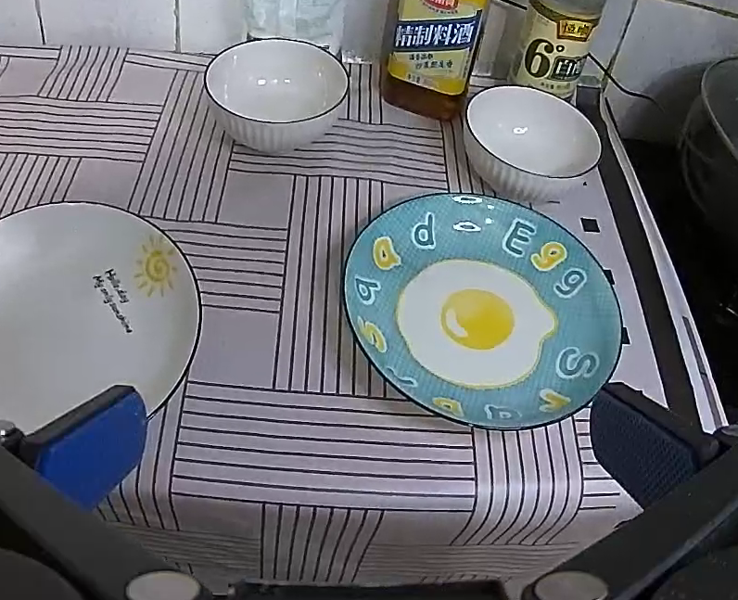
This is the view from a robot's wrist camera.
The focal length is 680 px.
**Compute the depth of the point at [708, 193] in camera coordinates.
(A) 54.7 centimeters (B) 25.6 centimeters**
(A) 54.7 centimeters

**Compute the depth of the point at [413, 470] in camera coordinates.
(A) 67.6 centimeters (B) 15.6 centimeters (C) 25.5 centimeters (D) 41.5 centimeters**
(D) 41.5 centimeters

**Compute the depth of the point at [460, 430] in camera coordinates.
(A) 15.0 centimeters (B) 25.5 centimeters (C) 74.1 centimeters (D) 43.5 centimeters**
(D) 43.5 centimeters

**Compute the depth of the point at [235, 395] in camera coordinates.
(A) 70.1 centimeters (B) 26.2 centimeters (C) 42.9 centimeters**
(C) 42.9 centimeters

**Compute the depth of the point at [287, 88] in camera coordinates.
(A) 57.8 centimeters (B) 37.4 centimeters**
(A) 57.8 centimeters

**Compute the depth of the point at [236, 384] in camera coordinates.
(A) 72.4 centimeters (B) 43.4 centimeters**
(B) 43.4 centimeters

